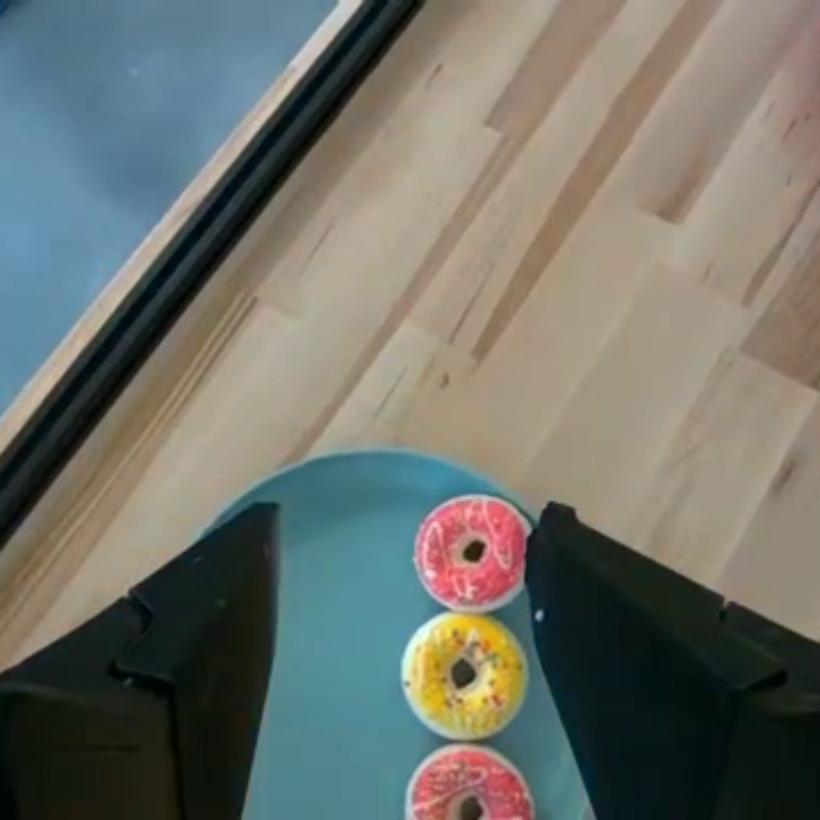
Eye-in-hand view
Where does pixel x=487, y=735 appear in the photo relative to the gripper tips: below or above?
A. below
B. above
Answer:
A.
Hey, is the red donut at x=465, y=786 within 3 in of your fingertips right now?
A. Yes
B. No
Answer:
B.
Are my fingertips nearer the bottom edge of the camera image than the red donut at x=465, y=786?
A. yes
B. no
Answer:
B.
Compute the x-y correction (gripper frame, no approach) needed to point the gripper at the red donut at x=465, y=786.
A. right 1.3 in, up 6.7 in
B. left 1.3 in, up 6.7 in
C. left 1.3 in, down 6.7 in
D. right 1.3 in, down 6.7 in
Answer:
D.
